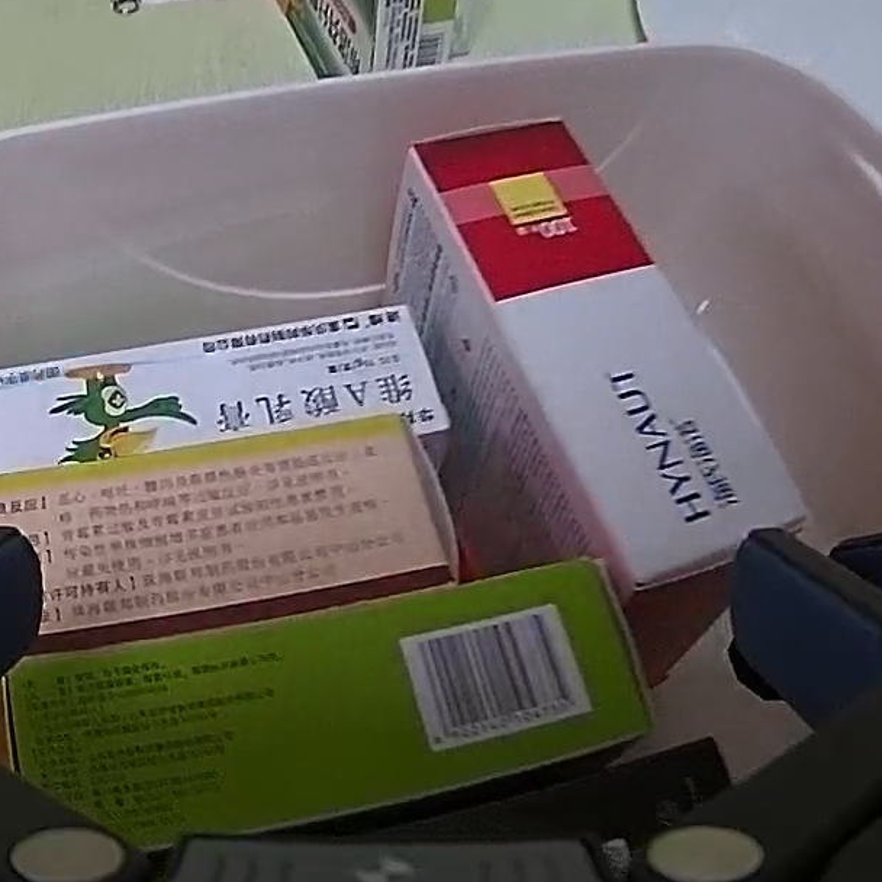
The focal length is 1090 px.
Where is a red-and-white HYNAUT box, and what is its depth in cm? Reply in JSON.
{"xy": [576, 356], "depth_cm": 23.8}
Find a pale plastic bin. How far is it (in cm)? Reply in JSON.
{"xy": [242, 109], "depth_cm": 26.7}
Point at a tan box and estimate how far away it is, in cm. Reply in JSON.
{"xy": [216, 530], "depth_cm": 21.5}
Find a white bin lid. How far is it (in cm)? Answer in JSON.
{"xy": [868, 67], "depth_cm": 52.7}
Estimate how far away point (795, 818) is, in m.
0.064
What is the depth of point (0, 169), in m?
0.251
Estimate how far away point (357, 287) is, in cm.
32.4
